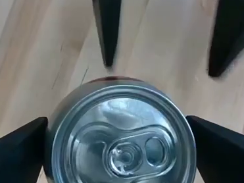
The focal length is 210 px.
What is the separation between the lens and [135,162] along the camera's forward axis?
0.094m

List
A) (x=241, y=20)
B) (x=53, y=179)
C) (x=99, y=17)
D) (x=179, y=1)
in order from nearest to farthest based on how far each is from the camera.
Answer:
1. (x=53, y=179)
2. (x=99, y=17)
3. (x=241, y=20)
4. (x=179, y=1)

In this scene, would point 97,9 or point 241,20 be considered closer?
point 97,9

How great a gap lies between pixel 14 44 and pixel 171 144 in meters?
0.167

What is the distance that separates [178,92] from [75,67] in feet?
0.336

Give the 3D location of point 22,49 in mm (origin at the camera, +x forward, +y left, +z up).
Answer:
(191, 92, 39)

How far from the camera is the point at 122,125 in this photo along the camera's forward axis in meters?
0.094

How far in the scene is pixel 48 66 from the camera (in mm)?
194

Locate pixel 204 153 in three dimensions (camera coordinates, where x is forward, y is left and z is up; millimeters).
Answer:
(100, -37, -28)

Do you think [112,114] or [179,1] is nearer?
[112,114]

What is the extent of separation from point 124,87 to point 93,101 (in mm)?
15

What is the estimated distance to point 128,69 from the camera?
0.209 meters

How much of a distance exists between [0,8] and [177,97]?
0.621ft

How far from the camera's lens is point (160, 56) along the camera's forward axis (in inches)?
8.50

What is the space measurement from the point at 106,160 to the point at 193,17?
7.44 inches

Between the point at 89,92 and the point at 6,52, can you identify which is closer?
the point at 89,92

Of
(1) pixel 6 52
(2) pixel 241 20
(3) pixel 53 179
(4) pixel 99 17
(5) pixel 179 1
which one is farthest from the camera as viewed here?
(5) pixel 179 1

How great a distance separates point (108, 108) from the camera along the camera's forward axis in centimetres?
9.4

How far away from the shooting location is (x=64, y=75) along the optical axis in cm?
19.6

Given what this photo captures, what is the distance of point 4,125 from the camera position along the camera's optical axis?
18.2 cm

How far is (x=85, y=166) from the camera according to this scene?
0.089m

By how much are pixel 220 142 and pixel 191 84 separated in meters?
0.136

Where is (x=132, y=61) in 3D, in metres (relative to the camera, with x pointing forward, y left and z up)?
(0.210, -0.010, 0.030)
